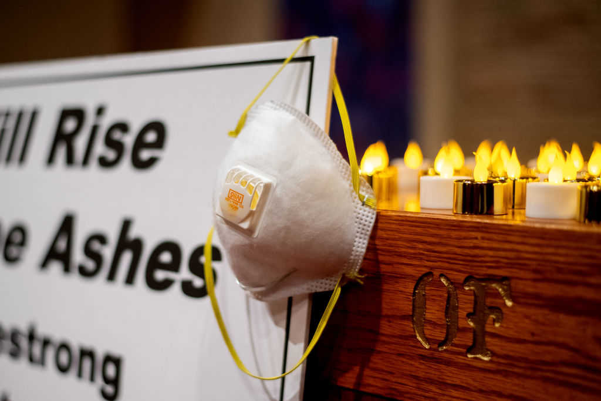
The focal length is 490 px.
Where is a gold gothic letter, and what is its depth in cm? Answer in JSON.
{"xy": [485, 311], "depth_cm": 29.8}
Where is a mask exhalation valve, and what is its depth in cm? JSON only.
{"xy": [245, 198], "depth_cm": 30.7}
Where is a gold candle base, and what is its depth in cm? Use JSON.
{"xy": [479, 197], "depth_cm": 32.5}
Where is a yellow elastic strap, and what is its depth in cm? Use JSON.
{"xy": [342, 118], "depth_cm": 34.6}
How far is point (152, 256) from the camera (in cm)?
42.0
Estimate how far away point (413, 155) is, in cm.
47.9
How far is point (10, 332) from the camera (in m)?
0.48
